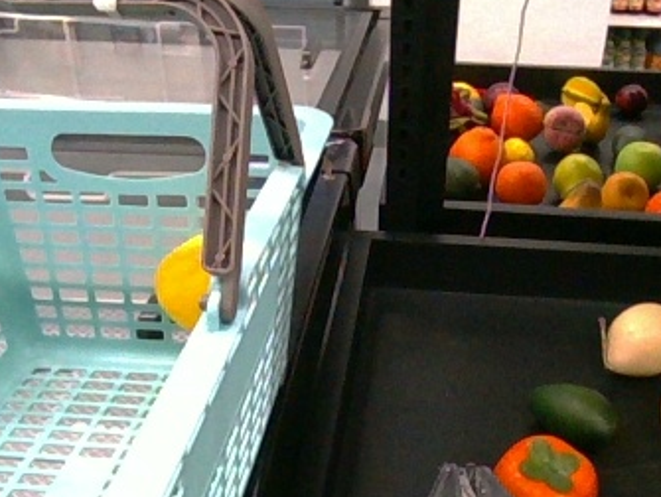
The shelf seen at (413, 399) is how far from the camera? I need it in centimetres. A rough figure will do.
About 79 centimetres

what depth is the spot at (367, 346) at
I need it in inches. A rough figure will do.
About 34 inches

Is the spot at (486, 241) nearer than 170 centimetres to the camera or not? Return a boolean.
True

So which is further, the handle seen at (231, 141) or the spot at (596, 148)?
The spot at (596, 148)

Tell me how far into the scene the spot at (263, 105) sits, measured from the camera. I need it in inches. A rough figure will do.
About 15 inches

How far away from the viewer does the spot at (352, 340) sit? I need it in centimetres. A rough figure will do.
About 77 centimetres

